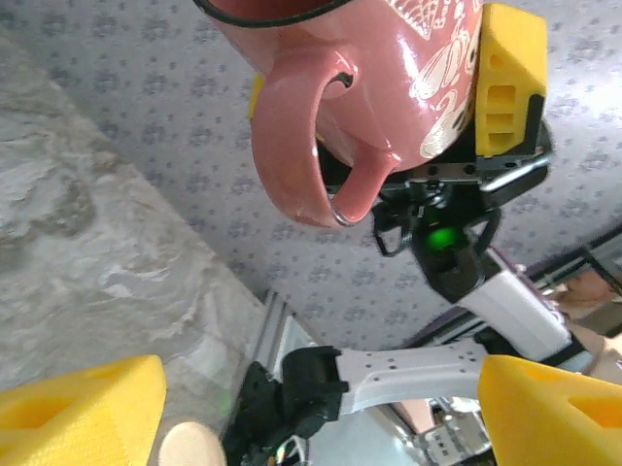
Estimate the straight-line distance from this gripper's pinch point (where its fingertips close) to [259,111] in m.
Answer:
0.07

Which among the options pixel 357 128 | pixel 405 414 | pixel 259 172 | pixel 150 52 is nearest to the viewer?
pixel 259 172

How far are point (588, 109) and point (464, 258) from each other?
51.3 cm

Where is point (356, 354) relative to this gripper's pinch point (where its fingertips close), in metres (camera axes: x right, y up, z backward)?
(0.049, -0.114, -0.376)

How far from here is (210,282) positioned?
2.025ft

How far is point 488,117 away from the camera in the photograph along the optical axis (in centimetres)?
16.4

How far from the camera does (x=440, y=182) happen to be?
213 mm

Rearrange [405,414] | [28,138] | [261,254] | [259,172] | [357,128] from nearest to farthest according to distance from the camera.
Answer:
[259,172] → [357,128] → [28,138] → [261,254] → [405,414]

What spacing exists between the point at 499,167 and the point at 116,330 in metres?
0.41

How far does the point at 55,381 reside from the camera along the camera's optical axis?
7.5 centimetres

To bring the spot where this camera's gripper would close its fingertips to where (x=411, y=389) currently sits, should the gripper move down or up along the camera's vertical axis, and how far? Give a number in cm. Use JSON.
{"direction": "down", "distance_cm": 15.0}

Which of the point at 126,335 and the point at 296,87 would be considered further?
the point at 126,335

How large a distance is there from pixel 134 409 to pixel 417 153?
5.53 inches

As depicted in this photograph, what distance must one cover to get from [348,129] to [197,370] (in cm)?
43.2

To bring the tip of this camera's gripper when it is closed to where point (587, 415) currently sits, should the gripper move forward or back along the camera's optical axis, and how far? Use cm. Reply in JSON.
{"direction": "back", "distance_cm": 2.8}

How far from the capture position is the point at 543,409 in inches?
2.64

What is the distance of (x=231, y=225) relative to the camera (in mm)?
740

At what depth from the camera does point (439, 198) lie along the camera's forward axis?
25.7cm

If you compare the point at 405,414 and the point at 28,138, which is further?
the point at 405,414

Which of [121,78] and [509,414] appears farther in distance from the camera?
[121,78]

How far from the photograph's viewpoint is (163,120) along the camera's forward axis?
26.62 inches

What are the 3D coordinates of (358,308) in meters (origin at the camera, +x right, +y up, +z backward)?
(0.087, -0.153, -0.785)

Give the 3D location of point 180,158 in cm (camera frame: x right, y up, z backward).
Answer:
(-24.9, 13.8, -69.9)

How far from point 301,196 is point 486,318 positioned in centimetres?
36.1

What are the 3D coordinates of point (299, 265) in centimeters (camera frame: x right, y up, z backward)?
(-3.2, -6.3, -76.0)

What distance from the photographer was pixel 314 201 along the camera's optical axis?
0.330ft

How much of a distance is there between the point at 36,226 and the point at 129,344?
0.17 meters
